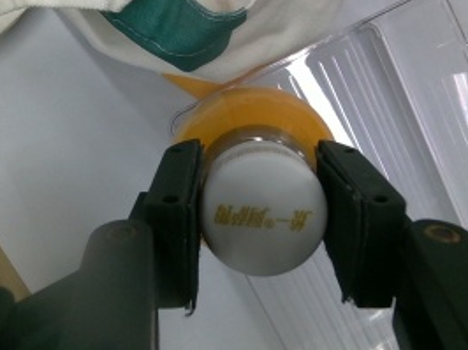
Straight-line distance, the white cap at (264, 215) to the bottle at (264, 247) in cm? Just the number.

0.8

